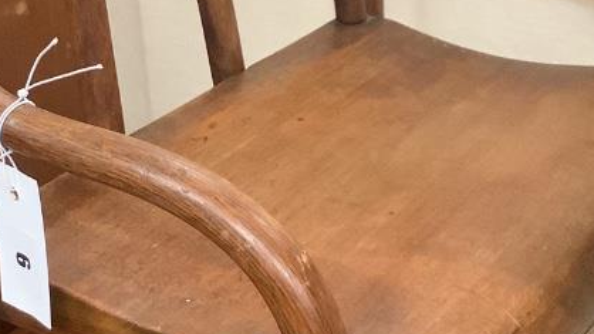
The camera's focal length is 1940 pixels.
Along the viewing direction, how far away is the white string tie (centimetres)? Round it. ~75 cm.
